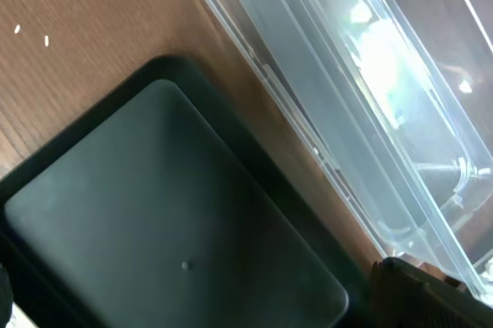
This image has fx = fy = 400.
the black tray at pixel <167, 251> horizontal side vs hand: left
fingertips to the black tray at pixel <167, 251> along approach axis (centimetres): 16.3
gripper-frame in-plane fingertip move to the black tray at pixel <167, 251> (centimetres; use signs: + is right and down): -1.5, 13.7
